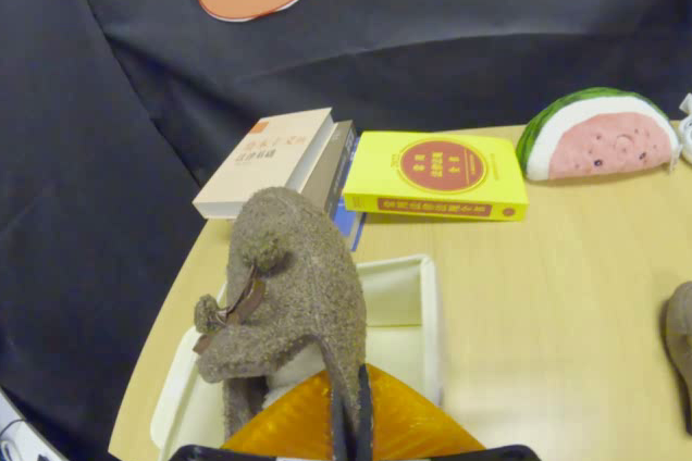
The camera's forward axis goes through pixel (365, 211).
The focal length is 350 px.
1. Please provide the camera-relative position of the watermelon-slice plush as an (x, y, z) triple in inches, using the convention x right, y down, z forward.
14.1, -5.3, 17.5
